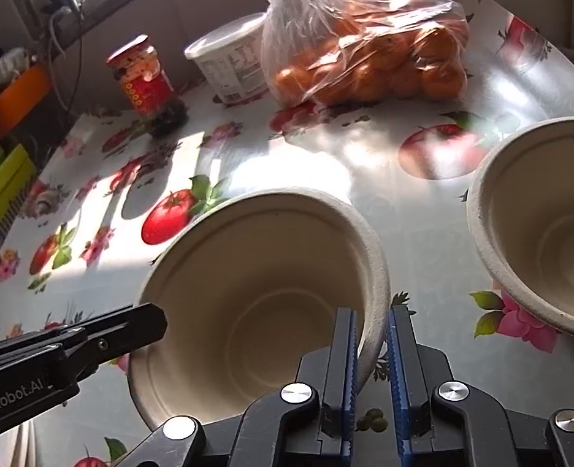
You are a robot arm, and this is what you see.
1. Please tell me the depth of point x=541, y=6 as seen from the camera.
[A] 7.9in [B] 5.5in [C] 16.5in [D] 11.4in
C
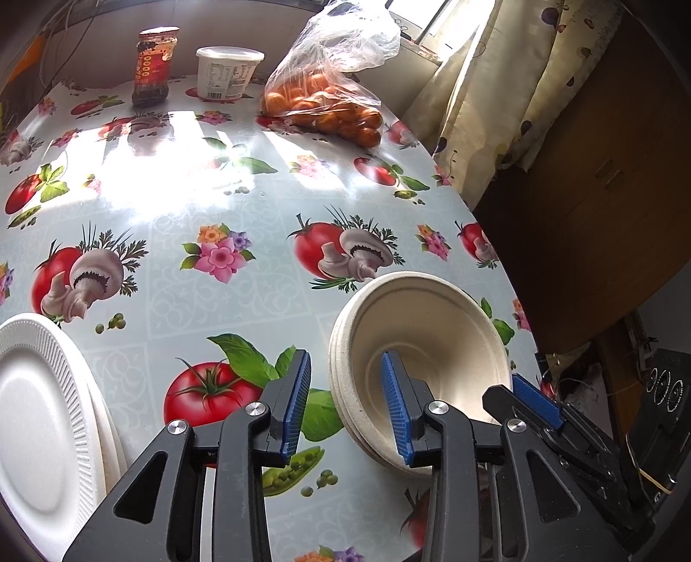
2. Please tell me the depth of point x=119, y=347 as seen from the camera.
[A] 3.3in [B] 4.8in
B
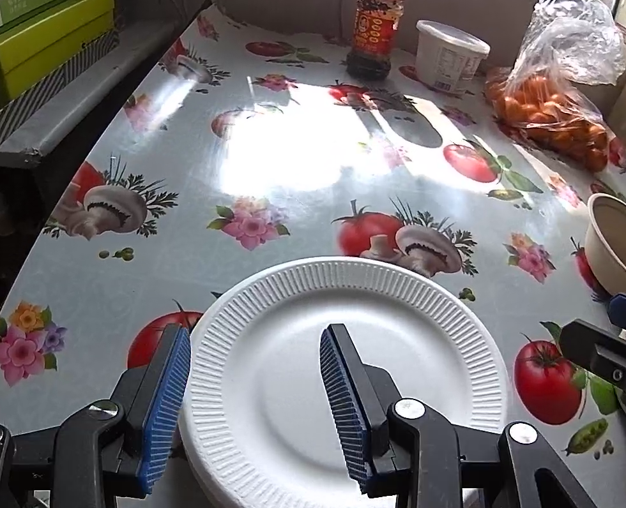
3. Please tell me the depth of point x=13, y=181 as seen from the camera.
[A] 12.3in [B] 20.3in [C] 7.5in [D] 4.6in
B
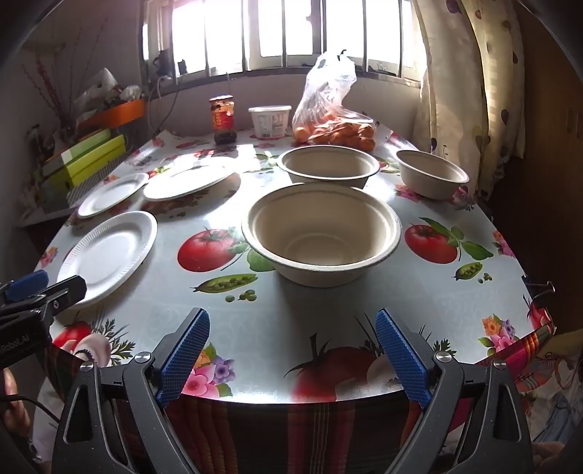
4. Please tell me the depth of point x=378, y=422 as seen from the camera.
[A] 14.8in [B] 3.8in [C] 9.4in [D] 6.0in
B
